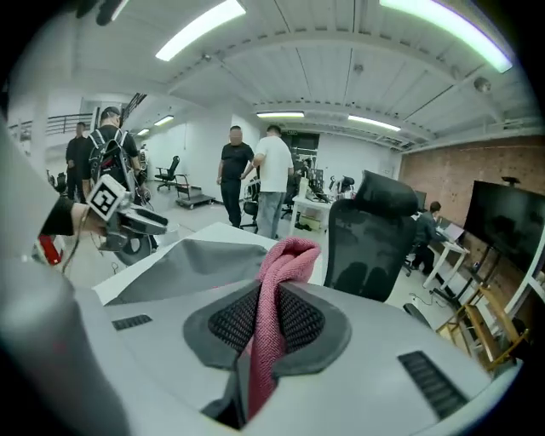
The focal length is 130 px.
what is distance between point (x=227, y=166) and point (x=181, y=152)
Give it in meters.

Roughly 3.155 m

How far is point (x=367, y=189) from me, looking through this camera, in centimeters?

Roughly 44.7 cm

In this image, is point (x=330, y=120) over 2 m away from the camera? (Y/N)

Y

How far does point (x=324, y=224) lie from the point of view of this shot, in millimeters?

Roughly 2702 mm

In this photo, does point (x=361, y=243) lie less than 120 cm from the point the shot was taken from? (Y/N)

Y

